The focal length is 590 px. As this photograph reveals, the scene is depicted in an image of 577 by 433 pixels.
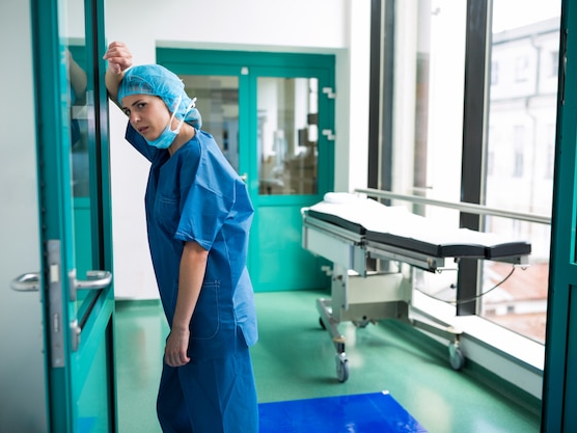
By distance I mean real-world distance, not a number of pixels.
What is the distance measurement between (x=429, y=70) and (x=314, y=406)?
8.46 feet

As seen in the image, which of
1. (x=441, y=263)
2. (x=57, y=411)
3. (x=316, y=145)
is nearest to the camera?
(x=57, y=411)

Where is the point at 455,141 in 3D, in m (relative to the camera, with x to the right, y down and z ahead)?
(1.17, -0.53, 4.15)

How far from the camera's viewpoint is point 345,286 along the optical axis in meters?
3.47

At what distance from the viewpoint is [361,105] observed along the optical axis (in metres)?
4.79

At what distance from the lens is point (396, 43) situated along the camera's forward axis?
180 inches

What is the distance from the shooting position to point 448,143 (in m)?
4.19

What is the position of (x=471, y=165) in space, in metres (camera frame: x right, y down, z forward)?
(1.07, -0.30, 3.45)

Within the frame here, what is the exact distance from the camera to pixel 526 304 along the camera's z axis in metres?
10.5

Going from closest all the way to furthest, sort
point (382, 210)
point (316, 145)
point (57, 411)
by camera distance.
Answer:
1. point (57, 411)
2. point (382, 210)
3. point (316, 145)

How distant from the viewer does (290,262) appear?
530 centimetres

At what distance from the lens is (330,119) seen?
5.19m

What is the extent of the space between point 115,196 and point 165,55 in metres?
1.24

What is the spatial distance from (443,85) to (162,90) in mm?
2974

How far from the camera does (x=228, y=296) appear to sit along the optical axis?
176 centimetres

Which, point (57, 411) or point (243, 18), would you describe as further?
point (243, 18)

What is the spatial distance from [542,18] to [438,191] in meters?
1.39

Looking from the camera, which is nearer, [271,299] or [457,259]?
[457,259]

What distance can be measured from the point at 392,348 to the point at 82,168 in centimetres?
265

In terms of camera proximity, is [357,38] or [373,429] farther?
[357,38]

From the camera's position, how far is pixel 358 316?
11.9 feet

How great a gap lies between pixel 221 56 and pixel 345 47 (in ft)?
3.34

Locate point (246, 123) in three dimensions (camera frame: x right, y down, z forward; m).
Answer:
(-0.36, -0.80, 5.05)
